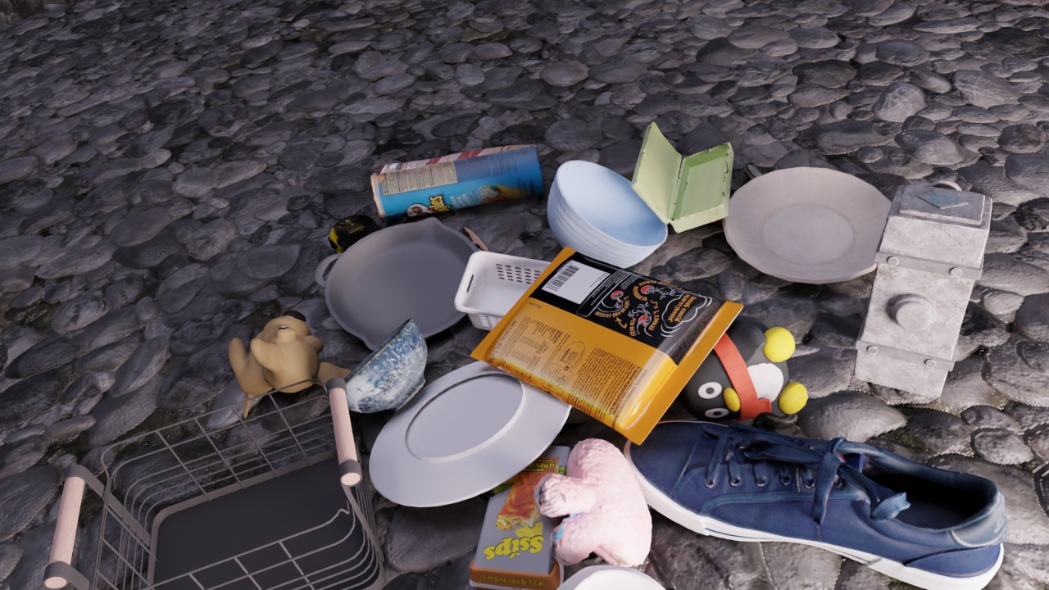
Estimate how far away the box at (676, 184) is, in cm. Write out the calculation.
Edges: (634, 170), (730, 196)
Physical size ≈ 12.5 cm
Size in pixels = √((730 - 634)² + (196 - 170)²) = 99 px
Focal length ≈ 750 px
Distance = focal length × physical size / size in pixels = 750 × 12.5 / 99 = 94.7 cm
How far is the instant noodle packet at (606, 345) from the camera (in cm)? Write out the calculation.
Edges: (527, 288), (691, 376)
Physical size ≈ 17.6 cm
Size in pixels = √((691 - 527)² + (376 - 288)²) = 186 px
Distance = focal length × physical size / size in pixels = 750 × 17.6 / 186 = 71.0 cm
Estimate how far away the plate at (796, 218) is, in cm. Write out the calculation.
Edges: (722, 224), (886, 224)
Physical size ≈ 18.7 cm
Size in pixels = 886 - 722 = 164 px
Distance = focal length × physical size / size in pixels = 750 × 18.7 / 164 = 85.5 cm
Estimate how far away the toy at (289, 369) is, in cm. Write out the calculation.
Edges: (243, 413), (350, 371)
Physical size ≈ 12.5 cm
Size in pixels = √((350 - 243)² + (413 - 371)²) = 115 px
Distance = focal length × physical size / size in pixels = 750 × 12.5 / 115 = 81.5 cm
